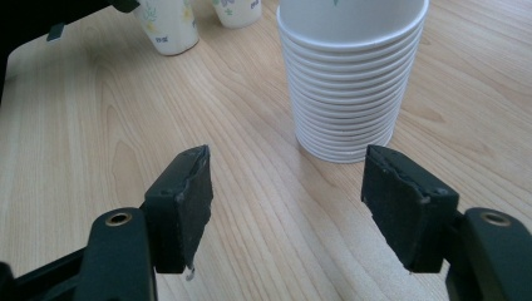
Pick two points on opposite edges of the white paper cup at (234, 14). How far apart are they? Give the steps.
Actual span ≈ 4.9 cm
Endpoints: (217, 14), (260, 14)
Span in the image = 260 - 217 = 43 px
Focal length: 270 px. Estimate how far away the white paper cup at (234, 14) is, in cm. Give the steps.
Depth = focal length * actual span / span in the image = 270 * 4.9 / 43 = 30.8 cm
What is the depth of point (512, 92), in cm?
19.8
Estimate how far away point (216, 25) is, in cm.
33.7
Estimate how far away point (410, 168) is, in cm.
8.0
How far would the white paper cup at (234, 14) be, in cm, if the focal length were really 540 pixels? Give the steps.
Depth = focal length * actual span / span in the image = 540 * 4.9 / 43 = 61.5 cm
